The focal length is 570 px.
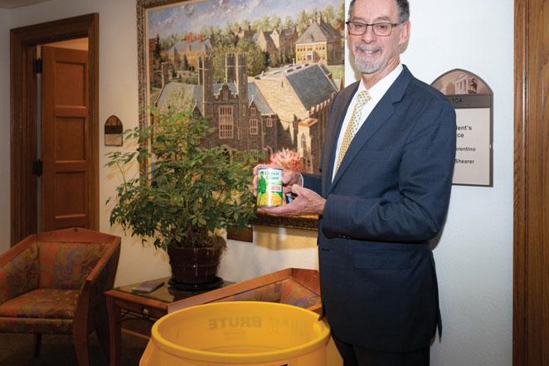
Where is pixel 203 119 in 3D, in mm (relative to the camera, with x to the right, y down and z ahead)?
(-392, -348, 3140)

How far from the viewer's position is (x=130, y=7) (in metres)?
4.14

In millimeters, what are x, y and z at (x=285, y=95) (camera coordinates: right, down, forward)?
(65, -510, 3353)

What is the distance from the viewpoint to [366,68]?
1659mm

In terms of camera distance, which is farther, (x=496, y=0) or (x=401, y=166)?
(x=496, y=0)

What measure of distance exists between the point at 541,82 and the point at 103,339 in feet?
9.46

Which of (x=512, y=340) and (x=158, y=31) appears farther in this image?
(x=158, y=31)

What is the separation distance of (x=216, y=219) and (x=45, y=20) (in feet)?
9.77

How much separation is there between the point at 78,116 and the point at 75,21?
94 centimetres

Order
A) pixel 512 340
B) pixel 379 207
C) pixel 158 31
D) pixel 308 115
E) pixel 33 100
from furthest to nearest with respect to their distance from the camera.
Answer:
pixel 33 100, pixel 158 31, pixel 308 115, pixel 512 340, pixel 379 207

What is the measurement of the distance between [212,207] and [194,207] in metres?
0.10

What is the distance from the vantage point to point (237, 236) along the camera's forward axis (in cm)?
364

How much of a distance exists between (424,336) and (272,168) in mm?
632

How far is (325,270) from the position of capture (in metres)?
1.68

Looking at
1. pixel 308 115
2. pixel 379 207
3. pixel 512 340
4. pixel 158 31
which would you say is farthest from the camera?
pixel 158 31

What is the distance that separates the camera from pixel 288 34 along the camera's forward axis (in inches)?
131

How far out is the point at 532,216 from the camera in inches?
68.7

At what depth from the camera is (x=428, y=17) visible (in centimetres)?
192

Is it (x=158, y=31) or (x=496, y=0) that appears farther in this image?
(x=158, y=31)

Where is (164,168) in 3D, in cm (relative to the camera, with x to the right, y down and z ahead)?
(-56, -7, 286)

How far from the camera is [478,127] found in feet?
6.06

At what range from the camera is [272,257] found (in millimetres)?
3472

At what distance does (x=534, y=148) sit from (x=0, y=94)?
15.1 feet
